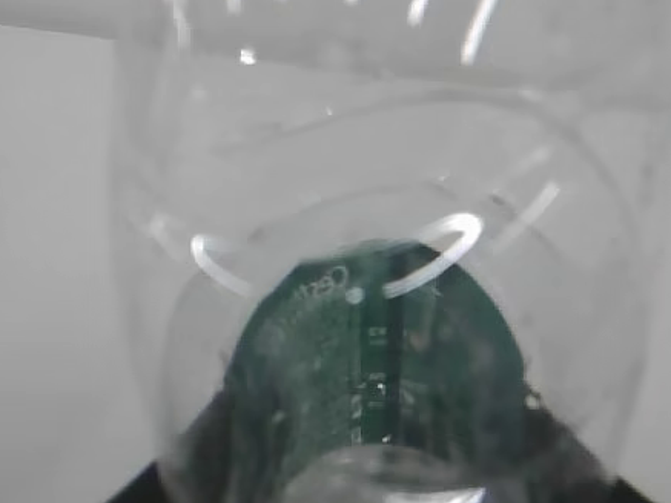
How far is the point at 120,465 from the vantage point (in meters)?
0.199

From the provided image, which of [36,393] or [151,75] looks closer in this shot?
[36,393]

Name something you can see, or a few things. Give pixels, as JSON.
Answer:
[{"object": "clear wall", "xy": [386, 170]}]

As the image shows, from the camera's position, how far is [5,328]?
24.0 centimetres

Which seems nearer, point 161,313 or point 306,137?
point 161,313

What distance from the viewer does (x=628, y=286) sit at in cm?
24.9

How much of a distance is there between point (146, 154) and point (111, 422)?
0.461 feet

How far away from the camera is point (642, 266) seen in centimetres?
25.6

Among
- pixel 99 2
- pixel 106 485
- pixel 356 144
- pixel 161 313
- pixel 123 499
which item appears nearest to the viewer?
pixel 123 499

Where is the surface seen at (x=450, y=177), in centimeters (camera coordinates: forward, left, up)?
(32.2, -5.0, 3.2)

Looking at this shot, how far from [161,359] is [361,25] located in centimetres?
20.7

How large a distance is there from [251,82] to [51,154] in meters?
0.098

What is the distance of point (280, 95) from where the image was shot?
0.355 metres

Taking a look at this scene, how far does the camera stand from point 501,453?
0.096 metres

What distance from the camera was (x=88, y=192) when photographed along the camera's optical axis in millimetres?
296

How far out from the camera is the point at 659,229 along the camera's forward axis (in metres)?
0.270

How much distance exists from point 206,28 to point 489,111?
150mm

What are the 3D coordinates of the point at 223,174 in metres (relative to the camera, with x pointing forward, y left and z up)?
(0.309, 0.046, 0.032)
